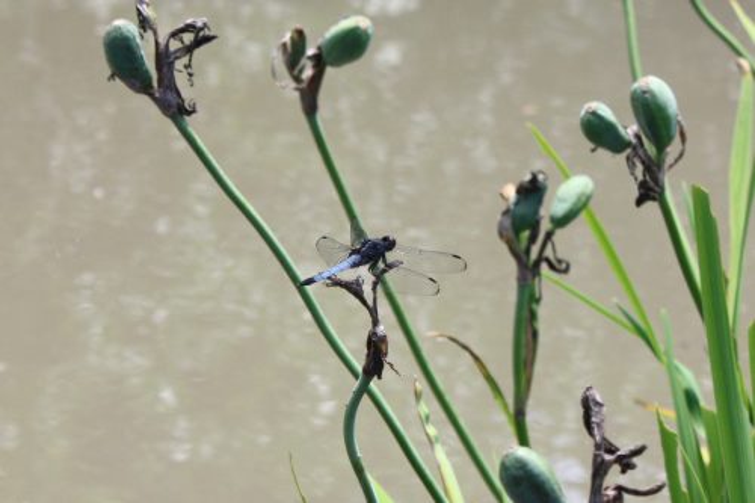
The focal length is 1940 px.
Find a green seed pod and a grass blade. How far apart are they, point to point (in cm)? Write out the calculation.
Green seed pod: pixel (656, 111), depth ≈ 90.8 cm
Grass blade: pixel (739, 195), depth ≈ 106.2 cm
Gap across the image ≈ 7.6 cm
Depth gap = 106.2 - 90.8 = 15.4 cm
Straight-line distance = √(gap across the image² + depth gap²) = √(7.6² + 15.4²) = 17.2 cm
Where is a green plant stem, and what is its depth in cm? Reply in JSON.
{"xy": [405, 322], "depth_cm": 94.4}
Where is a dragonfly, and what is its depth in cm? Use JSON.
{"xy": [385, 256], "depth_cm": 94.2}
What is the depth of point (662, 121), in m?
0.908
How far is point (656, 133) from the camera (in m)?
0.912
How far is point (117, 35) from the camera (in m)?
0.884
